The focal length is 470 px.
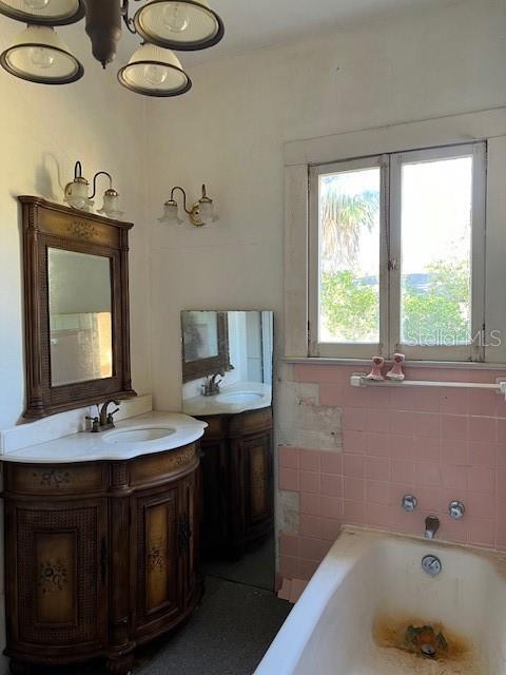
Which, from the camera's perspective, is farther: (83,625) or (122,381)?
(122,381)

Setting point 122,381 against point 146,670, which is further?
point 122,381

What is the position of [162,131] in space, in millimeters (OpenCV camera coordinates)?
(-504, -1152, 2639)

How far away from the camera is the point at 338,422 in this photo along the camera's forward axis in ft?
7.43

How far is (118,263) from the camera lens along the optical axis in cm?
249

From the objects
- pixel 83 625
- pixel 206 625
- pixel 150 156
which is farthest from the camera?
pixel 150 156

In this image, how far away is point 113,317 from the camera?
246 cm

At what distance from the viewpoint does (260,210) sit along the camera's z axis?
241cm

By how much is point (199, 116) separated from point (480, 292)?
1686 mm

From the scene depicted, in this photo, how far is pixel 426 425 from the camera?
2100mm

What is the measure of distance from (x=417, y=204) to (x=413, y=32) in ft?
2.47

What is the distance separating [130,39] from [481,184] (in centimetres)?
179

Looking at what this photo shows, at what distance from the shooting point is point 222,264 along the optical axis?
250 centimetres

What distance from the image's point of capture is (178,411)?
2664 mm

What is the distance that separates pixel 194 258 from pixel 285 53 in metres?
1.11

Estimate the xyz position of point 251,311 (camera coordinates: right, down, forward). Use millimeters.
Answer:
(-8, -132, 2404)

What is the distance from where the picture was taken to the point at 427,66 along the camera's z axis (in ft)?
6.81

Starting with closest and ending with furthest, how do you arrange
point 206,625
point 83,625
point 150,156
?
point 83,625
point 206,625
point 150,156

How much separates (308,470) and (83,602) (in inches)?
43.9

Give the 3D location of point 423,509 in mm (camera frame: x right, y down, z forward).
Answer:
(760, 770, 2107)

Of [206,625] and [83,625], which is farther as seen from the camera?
[206,625]

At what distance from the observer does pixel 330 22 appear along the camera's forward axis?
216cm

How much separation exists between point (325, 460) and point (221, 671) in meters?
0.97
